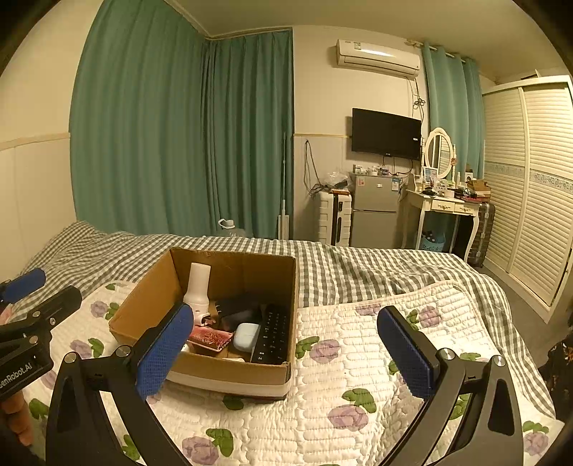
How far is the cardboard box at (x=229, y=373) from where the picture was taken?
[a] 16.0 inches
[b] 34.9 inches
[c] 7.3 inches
[c]
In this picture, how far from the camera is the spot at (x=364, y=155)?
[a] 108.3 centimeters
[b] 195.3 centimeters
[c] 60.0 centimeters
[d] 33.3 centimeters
[b]
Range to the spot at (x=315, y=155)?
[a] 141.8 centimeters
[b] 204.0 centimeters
[b]
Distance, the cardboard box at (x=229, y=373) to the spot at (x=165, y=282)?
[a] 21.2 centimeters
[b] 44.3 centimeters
[a]
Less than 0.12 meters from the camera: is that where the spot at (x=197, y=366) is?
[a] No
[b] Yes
[a]
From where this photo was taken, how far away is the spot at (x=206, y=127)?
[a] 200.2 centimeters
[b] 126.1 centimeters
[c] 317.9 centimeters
[a]
